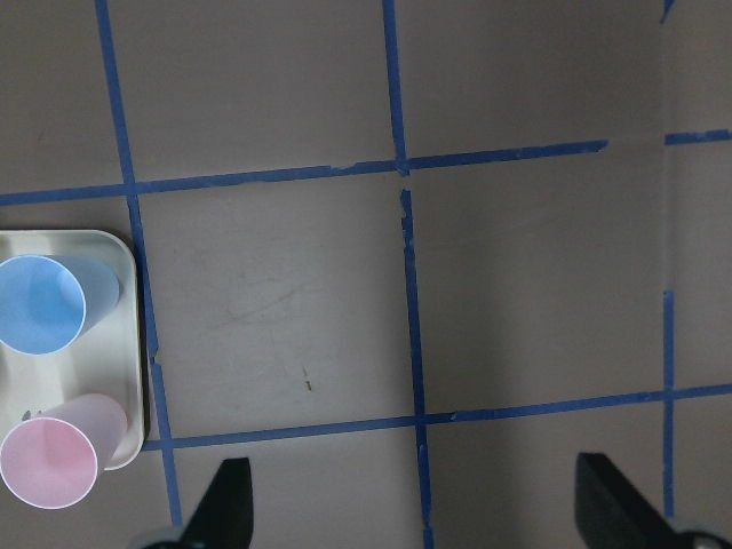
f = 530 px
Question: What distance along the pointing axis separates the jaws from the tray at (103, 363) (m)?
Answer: 0.324 m

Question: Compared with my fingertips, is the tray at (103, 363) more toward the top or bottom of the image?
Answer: top

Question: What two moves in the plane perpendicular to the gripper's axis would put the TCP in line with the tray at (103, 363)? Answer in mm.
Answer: left 261 mm, then down 60 mm

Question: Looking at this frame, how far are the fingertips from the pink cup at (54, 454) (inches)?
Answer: 17.4 in

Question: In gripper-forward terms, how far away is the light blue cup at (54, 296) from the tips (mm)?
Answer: 307 mm

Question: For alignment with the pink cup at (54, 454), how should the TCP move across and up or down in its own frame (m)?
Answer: left 0.297 m, then down 0.137 m

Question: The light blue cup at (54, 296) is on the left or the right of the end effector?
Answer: left

